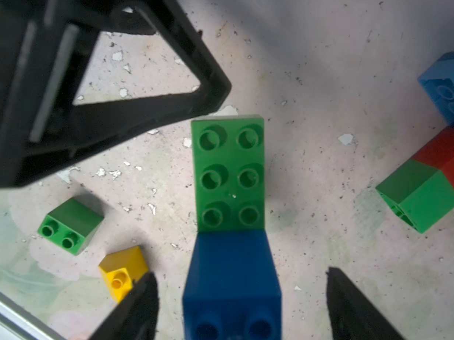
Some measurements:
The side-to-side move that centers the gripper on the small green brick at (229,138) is 0.4 centimetres to the left.
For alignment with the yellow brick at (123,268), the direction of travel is left.
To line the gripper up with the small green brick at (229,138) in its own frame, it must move 4.1 centimetres up.
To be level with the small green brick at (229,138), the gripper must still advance 3.3 centimetres.
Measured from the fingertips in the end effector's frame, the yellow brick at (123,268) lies 8.9 centimetres to the left, 8.3 centimetres down and 6.8 centimetres forward.
